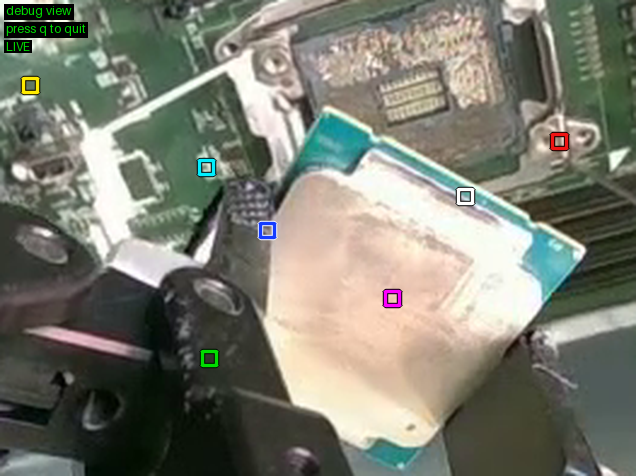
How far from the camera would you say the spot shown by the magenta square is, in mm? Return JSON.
{"answer_mm": 144}
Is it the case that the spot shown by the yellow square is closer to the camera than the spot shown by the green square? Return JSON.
{"answer": false}
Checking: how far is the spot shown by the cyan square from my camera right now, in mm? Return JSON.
{"answer_mm": 304}
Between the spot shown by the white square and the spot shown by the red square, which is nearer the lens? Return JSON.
{"answer": "spot shown by the white square"}
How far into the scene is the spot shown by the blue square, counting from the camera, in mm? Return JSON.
{"answer_mm": 137}
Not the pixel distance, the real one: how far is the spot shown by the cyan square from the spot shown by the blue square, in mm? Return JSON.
{"answer_mm": 170}
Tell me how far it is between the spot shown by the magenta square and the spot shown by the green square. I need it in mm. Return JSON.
{"answer_mm": 50}
